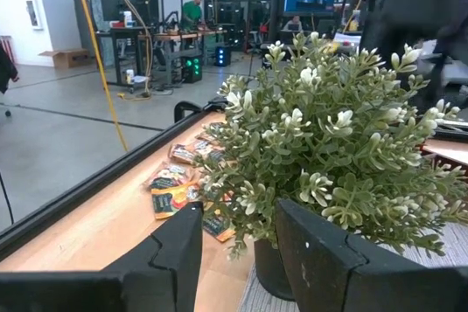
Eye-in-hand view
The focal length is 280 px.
<question>So if I just push forward from here, do I pass within 1.2 inches of the green potted plant at [338, 163]? (Y/N)</question>
<answer>N</answer>
